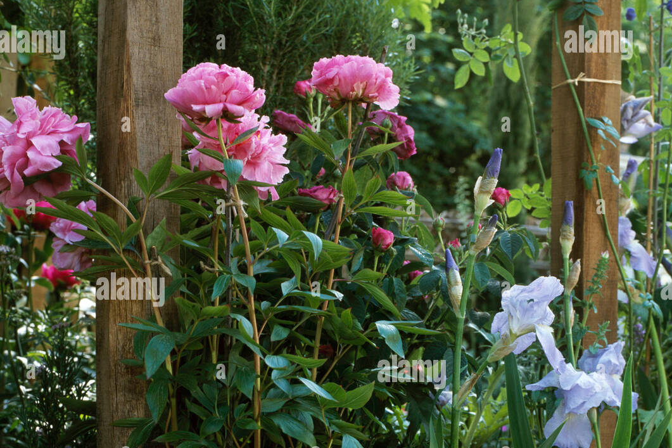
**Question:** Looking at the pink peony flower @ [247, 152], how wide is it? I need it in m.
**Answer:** approximately 0.12 meters

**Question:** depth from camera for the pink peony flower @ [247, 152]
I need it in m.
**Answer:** approximately 1.58 meters

